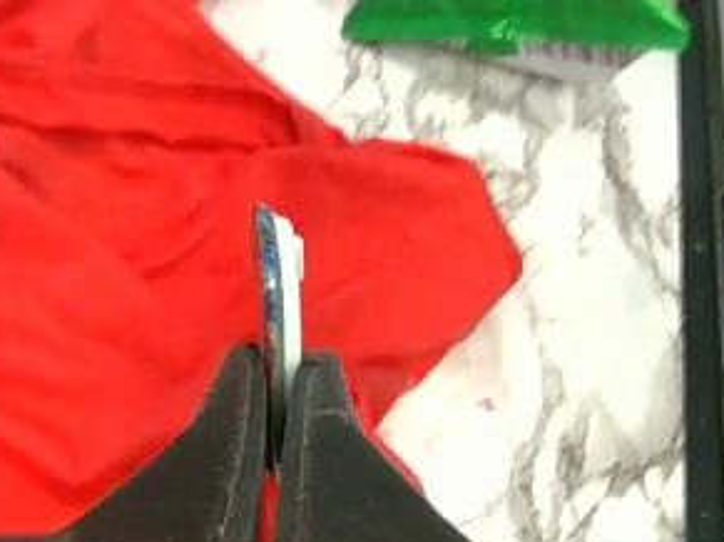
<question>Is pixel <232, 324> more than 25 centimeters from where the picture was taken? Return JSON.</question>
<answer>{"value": true}</answer>
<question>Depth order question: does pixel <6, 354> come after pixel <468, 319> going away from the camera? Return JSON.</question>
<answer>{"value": false}</answer>
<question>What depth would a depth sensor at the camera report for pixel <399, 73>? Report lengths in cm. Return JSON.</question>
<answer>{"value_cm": 55.3}</answer>
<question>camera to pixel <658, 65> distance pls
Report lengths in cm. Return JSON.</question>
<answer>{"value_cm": 62.3}</answer>
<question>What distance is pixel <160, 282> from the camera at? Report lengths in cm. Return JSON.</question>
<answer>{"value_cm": 44.2}</answer>
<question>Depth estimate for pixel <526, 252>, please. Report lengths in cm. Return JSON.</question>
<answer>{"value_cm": 52.4}</answer>
